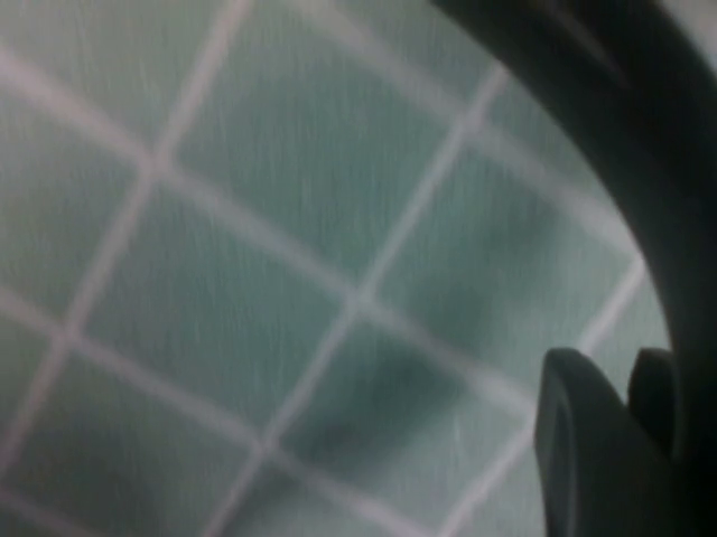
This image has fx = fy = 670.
Query: what depth is the surface at (x=429, y=168) at
(A) 0.13 metres
(B) 0.39 metres
(C) 0.23 metres
Result: (A) 0.13 metres
Query: Compute the depth of the surface at (x=19, y=31) in camera coordinates.
(A) 0.06 metres
(B) 0.12 metres
Result: (B) 0.12 metres
Query: Work out how far the surface at (x=20, y=311) is from the camera's viewpoint.
(A) 0.07 metres
(B) 0.13 metres
Result: (B) 0.13 metres
Query: Give an estimate of the distance between the surface at (x=258, y=275) and the surface at (x=341, y=54).
(A) 0.02 metres
(B) 0.05 metres
Result: (B) 0.05 metres
